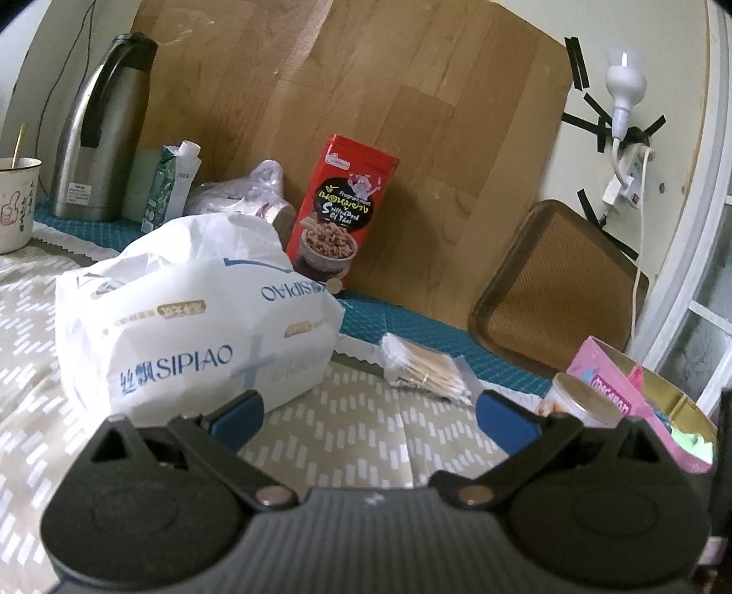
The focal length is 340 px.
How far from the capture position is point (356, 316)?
364 millimetres

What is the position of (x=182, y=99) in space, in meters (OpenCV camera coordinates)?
(-0.293, -0.325, 0.382)

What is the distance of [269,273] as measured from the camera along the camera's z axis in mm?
165

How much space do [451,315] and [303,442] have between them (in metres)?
0.404

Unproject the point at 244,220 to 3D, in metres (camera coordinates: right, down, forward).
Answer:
(-0.074, -0.052, 0.180)

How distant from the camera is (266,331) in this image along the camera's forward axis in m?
0.150

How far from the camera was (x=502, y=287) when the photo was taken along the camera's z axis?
0.512m

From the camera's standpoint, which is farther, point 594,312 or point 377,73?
point 594,312

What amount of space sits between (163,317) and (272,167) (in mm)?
369

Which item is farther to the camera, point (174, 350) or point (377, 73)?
point (377, 73)

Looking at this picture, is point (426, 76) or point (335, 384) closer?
point (335, 384)

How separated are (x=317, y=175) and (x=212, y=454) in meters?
0.336

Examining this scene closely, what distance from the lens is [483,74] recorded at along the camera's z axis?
15.25 inches

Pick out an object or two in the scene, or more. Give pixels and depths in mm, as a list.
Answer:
- leaning woven tray (554, 293): 506 mm
- pink box (636, 402): 264 mm
- can (581, 402): 233 mm
- red tin (343, 215): 366 mm
- white SIPIAO tissue pack (192, 315): 115 mm
- carton (174, 183): 333 mm

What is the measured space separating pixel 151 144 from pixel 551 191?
64.3 centimetres

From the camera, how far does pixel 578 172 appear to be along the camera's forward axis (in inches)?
18.00

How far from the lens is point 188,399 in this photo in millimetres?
110

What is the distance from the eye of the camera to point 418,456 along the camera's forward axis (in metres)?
0.193
